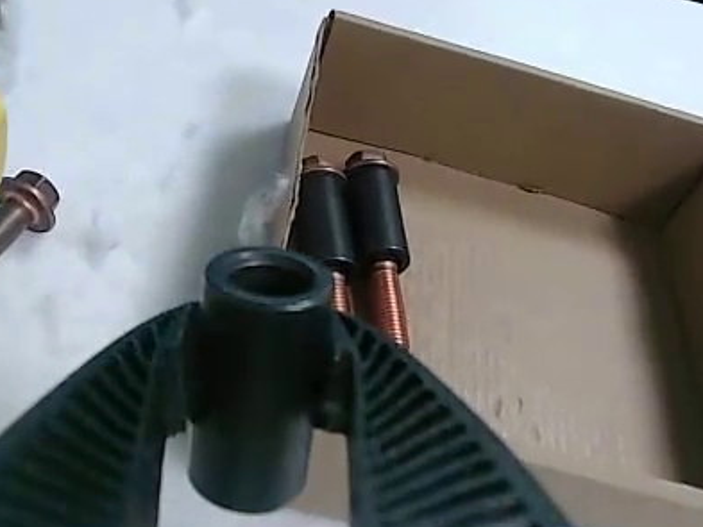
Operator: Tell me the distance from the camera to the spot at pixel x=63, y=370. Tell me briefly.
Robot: Depth: 21.1 centimetres.
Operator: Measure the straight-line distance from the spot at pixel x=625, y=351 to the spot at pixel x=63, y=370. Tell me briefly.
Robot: Approximately 16.9 centimetres.
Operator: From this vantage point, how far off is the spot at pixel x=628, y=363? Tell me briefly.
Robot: 26.3 centimetres from the camera.
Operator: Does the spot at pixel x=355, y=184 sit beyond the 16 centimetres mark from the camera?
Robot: Yes.
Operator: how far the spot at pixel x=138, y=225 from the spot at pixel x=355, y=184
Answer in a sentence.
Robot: I'd say 6.9 centimetres.
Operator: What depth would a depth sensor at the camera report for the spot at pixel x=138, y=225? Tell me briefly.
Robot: Around 24.5 centimetres.
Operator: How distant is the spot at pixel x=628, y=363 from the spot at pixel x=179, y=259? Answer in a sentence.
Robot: They're about 14.2 centimetres apart.
